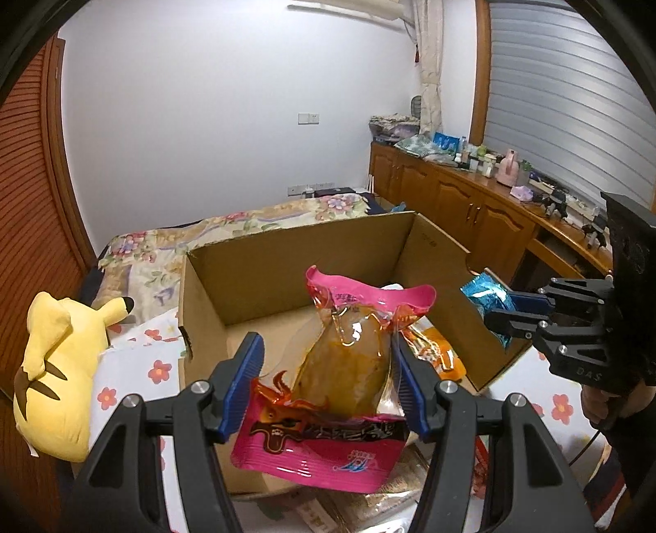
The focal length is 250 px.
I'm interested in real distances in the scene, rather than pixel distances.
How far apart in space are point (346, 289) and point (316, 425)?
0.066 meters

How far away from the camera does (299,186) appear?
80.26 inches

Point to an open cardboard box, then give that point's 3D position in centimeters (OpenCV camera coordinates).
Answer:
[287, 263], at (-4.7, -1.1, 30.3)

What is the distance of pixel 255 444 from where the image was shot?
0.087 metres

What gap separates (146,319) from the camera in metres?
0.626

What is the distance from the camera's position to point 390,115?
188.1 centimetres

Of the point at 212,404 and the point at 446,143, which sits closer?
the point at 212,404

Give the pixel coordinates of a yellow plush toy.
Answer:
(61, 369)

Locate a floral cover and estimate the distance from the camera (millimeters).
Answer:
(229, 230), 1067 millimeters

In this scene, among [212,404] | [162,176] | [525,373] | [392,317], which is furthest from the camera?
[162,176]

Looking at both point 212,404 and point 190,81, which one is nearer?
point 212,404

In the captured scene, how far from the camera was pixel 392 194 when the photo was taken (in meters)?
1.962

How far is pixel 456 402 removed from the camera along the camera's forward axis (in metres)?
0.065

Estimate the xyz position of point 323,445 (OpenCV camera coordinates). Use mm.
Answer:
(-1, 75, 90)

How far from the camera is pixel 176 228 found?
1.071 m

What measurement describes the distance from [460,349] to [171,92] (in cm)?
199.7

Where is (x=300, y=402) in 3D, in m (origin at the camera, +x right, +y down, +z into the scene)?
(-0.011, 0.054, 0.094)

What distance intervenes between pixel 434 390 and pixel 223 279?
0.853ft

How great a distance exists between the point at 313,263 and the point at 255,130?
5.629 ft

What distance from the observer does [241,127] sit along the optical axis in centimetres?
153.9
